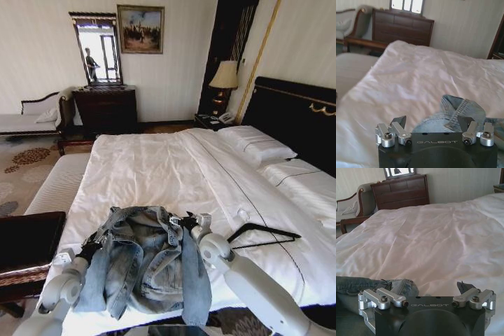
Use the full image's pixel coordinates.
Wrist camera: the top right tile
(1) Can you measure the spot at 349,138 to the denim collar seen at 461,106 (feet)? Leave out the unit.
Solution: 0.9
(2) nearer the camera? the denim collar seen at 461,106 or the spot at 376,40
Solution: denim collar seen at 461,106
(3) Find the depth of the spot at 408,128. [feet] Leave out the unit.
Solution: 1.4
